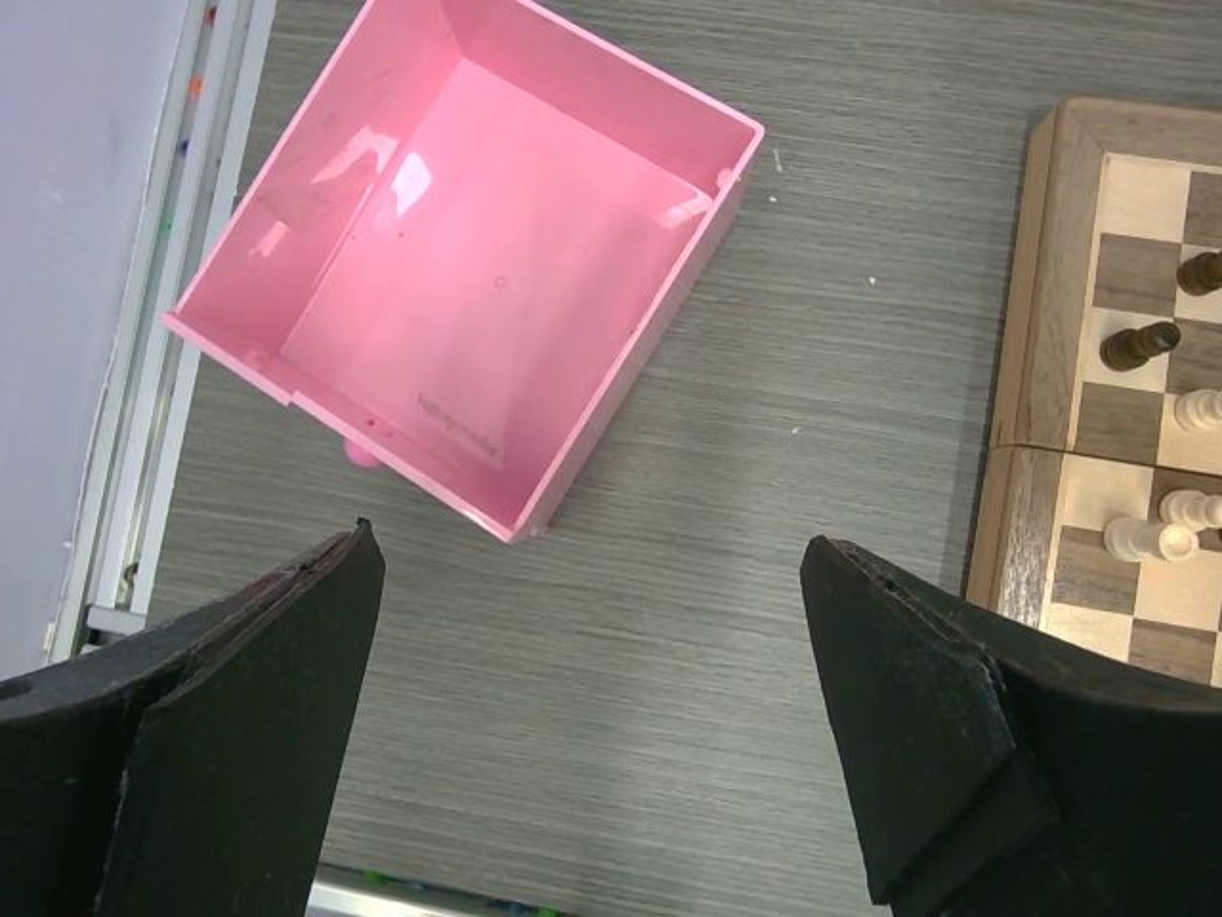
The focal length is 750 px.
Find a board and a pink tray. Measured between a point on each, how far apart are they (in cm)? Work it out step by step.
Board: at (1121, 186), depth ≈ 29.0 cm
Pink tray: at (485, 214), depth ≈ 32.8 cm
Difference across the image ≈ 25.5 cm
Depth difference = 32.8 − 29.0 = 3.8 cm
Total distance = √(difference across the image² + depth difference²) = √(25.5² + 3.8²) = 25.8 cm
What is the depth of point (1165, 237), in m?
0.287
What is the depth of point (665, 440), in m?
0.321
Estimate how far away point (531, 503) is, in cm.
25.0
